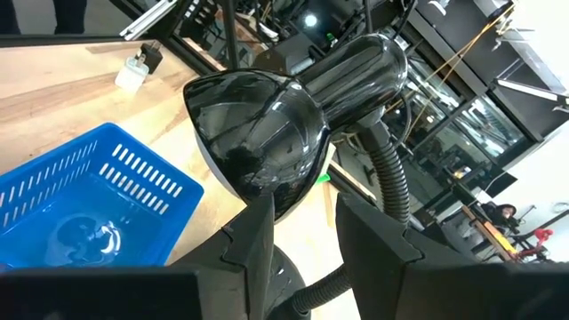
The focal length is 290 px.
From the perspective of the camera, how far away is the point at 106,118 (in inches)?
14.37

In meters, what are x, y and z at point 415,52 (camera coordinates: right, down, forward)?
(1.904, -1.524, 4.150)

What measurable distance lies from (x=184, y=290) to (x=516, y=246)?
13.208 ft

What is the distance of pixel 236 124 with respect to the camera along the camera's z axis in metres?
0.20

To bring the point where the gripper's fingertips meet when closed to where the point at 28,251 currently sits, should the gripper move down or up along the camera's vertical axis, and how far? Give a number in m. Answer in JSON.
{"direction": "down", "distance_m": 0.050}

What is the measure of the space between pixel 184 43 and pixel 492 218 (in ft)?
12.77

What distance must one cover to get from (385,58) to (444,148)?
16.043 feet

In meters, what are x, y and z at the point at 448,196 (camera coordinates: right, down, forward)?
(2.075, 0.495, 3.621)

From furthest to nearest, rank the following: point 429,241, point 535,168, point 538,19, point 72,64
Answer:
point 535,168 > point 538,19 > point 72,64 > point 429,241

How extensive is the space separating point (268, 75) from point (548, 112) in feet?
17.21

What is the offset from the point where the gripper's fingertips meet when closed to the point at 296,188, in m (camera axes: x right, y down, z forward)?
(-0.001, 0.004, 0.107)

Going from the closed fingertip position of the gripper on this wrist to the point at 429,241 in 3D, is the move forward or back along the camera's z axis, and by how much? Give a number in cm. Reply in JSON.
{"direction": "back", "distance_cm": 4.0}

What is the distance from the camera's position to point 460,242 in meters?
3.24

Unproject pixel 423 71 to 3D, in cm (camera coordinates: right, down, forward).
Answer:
(205.1, -126.1, 421.7)

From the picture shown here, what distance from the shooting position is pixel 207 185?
0.41 m

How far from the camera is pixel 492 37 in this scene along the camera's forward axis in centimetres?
367.7

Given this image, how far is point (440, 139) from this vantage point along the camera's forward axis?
14.633ft

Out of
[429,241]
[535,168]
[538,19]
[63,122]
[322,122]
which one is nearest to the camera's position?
[429,241]

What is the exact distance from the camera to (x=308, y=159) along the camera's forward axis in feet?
0.70

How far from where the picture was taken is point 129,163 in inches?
11.12

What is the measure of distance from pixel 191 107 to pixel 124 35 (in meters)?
0.47

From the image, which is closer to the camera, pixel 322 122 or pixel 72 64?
pixel 322 122

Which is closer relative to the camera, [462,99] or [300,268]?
[300,268]

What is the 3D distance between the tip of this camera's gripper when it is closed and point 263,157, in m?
0.09

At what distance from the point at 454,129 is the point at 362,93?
4897 mm

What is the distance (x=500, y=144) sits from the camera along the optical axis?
168.06 inches

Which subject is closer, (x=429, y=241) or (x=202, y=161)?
(x=429, y=241)
